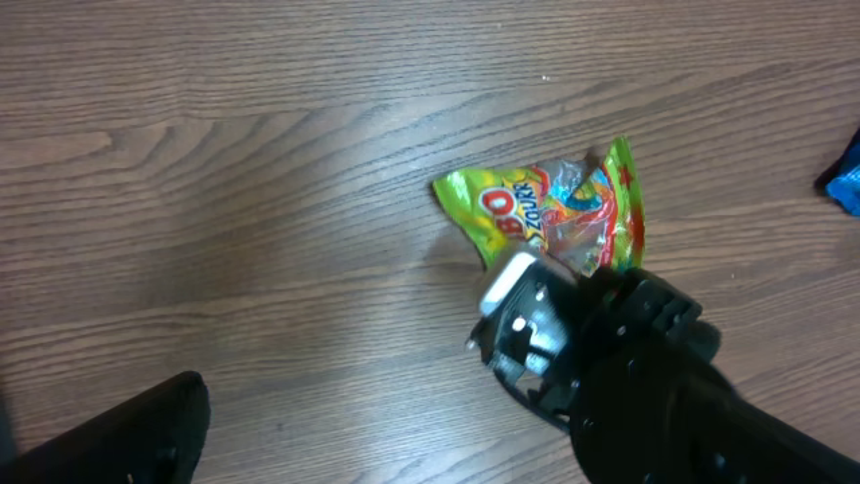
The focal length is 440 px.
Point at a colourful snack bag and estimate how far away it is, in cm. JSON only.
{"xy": [532, 203], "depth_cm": 34.0}
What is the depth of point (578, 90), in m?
0.34
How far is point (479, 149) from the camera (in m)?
0.34
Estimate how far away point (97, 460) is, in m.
0.07
